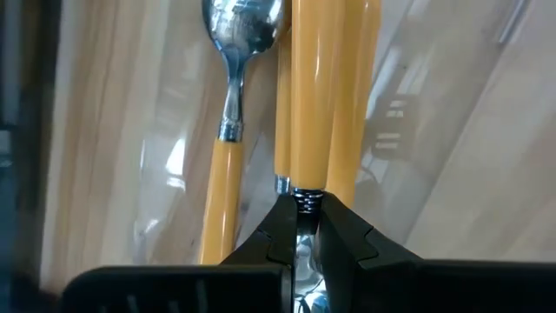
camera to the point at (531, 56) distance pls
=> It's 0.117 m away.
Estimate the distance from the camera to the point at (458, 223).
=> Its depth is about 0.146 m.
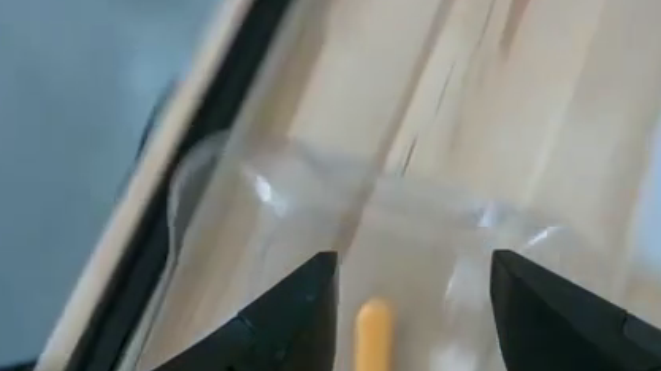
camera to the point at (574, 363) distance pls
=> It's 0.069 m away.
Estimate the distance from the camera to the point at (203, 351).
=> Its depth is about 0.066 m.
